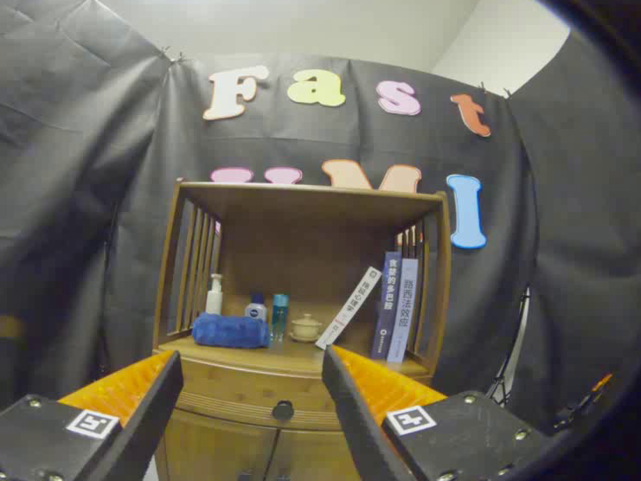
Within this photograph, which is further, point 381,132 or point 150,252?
point 381,132

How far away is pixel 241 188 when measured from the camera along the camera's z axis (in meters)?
0.539

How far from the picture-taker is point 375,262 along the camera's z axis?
2.769 ft

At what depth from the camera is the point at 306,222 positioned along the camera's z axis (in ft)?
2.541

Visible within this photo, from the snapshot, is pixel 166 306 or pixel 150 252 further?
pixel 150 252

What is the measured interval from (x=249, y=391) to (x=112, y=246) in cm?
68.4

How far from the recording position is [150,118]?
888mm

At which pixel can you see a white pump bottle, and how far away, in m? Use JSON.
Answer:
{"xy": [214, 295], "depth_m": 0.708}

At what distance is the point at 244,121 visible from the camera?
0.997 meters

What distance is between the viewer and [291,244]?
2.767 ft

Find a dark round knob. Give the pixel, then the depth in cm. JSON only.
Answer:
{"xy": [283, 411], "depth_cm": 40.3}

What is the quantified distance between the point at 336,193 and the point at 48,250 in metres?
0.733

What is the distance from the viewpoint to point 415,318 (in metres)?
0.589

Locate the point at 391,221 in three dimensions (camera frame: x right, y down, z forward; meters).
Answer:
(0.184, -0.054, 0.715)

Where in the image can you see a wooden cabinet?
[249, 458]

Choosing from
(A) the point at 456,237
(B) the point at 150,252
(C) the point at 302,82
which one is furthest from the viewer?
(C) the point at 302,82

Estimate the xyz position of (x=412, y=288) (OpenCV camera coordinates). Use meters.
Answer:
(0.196, 0.112, 0.567)

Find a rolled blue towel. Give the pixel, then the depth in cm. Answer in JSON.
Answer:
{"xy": [230, 330], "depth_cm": 54.5}

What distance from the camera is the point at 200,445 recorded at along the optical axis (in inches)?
14.52

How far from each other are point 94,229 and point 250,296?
1.780ft

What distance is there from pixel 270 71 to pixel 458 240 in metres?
1.129

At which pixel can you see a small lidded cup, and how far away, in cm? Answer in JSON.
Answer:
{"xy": [306, 326], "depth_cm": 69.9}
